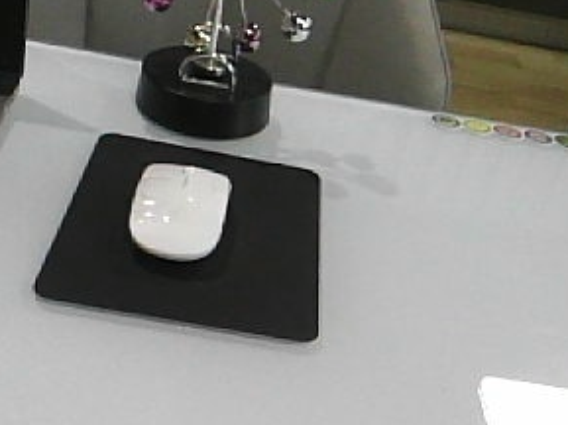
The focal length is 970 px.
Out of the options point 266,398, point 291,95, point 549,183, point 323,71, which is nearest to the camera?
point 266,398

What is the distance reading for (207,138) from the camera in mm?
742

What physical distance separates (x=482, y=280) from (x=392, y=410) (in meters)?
0.162

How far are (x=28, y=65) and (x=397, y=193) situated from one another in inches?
12.44

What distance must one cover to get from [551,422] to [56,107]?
42.7 cm

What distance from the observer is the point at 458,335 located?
0.585m

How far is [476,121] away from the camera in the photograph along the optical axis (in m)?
0.866

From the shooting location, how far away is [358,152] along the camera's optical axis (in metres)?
0.769

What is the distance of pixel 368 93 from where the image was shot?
937 mm

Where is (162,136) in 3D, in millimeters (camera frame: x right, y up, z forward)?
(-92, 56, 732)

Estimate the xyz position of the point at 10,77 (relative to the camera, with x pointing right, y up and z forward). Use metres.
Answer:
(-0.206, 0.101, 0.740)

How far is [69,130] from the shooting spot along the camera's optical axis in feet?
2.332

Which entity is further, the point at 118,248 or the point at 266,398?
the point at 118,248

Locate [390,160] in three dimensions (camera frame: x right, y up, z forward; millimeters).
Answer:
(84, 41, 770)

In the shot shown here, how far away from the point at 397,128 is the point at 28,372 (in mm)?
433

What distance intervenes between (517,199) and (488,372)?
22.9 cm

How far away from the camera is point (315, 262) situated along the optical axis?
0.617m

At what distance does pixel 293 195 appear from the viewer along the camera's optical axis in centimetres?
68.7

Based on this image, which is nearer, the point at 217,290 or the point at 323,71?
the point at 217,290

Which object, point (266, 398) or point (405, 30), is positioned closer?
point (266, 398)

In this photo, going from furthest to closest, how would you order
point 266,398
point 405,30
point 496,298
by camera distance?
point 405,30 → point 496,298 → point 266,398

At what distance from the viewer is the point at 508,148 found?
83.1 centimetres

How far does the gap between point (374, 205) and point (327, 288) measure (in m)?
0.121
